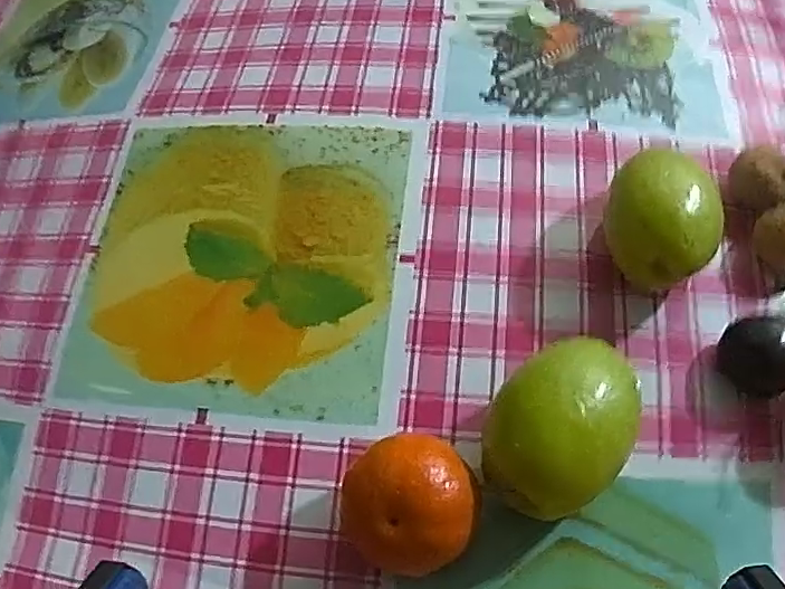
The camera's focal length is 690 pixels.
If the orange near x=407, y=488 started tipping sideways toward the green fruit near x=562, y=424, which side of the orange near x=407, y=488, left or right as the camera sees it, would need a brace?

right

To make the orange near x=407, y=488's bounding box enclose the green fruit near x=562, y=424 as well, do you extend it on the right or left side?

right

